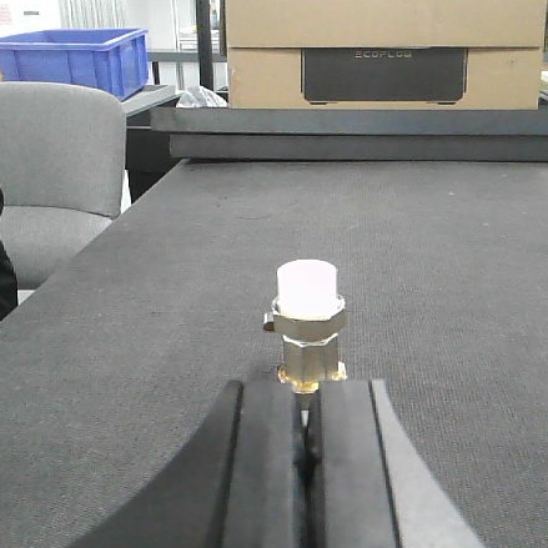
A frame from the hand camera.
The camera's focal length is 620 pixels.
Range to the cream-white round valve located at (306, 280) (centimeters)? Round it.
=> 33 centimeters.
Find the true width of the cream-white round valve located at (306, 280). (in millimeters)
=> 31 millimeters.
